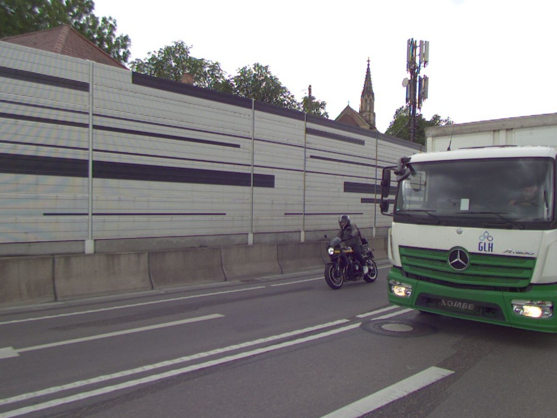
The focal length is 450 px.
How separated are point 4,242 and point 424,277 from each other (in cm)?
831

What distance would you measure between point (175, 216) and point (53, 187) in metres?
3.14

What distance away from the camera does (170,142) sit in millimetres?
11920

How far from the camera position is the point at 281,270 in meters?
12.6

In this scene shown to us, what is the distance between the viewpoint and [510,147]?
5.90 metres

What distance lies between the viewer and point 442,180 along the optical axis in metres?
7.55

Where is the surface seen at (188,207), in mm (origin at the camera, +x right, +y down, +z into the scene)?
(-2477, -49, 12367)

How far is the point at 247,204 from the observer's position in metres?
13.8

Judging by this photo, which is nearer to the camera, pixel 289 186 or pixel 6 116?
pixel 6 116

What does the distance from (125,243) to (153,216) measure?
100cm

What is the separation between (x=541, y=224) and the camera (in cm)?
544

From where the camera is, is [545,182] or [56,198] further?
[56,198]

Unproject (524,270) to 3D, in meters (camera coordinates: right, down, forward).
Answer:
(3.01, 0.72, 5.54)

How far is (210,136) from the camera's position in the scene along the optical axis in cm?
1280

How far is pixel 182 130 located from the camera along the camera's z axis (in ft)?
39.8

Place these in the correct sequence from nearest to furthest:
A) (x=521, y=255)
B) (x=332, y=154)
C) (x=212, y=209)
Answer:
(x=521, y=255)
(x=212, y=209)
(x=332, y=154)

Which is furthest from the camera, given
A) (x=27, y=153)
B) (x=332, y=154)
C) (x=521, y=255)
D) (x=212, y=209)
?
(x=332, y=154)

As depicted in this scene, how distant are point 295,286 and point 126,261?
150 inches

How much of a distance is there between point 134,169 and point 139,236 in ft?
5.37

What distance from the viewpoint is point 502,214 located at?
571cm

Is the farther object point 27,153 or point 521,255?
point 27,153

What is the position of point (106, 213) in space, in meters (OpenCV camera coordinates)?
(-4.12, 0.11, 10.71)

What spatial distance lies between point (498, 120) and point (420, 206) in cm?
206
